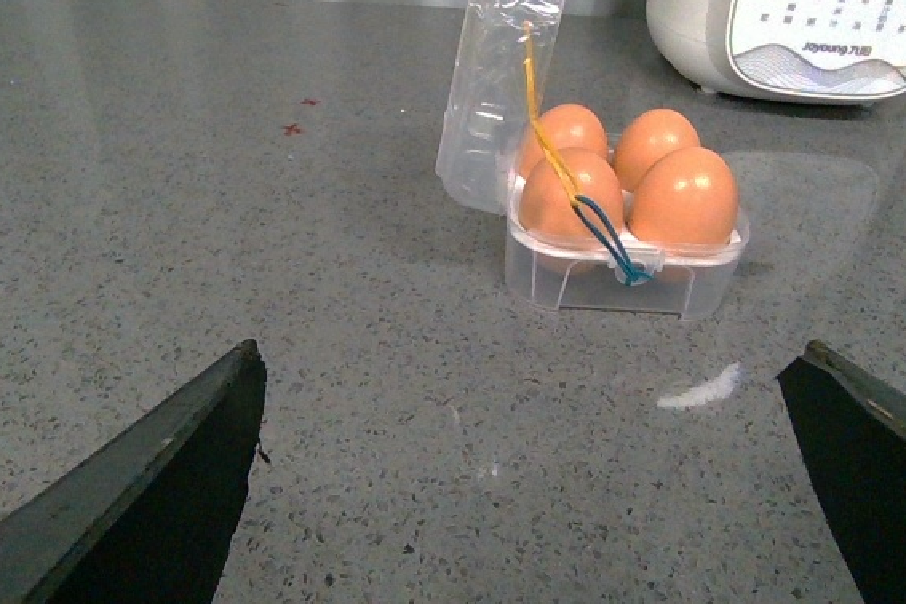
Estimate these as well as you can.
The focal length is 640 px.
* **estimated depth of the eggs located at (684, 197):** 24.4 cm
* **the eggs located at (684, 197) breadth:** 4.1 cm
